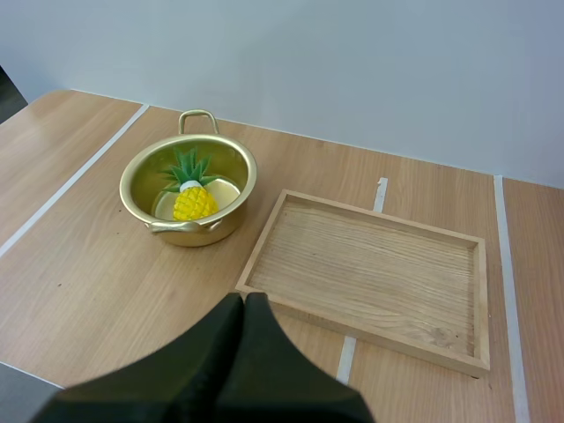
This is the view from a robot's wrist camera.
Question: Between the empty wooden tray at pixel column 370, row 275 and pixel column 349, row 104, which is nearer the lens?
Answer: the empty wooden tray at pixel column 370, row 275

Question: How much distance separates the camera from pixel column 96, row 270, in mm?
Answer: approximately 415 millimetres

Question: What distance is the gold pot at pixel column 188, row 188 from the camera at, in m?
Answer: approximately 0.430 metres

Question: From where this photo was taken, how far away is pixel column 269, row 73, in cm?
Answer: approximately 51.0 centimetres

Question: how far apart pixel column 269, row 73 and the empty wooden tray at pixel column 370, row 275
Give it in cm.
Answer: approximately 32.8 centimetres

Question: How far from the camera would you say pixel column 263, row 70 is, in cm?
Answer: approximately 51.0 centimetres

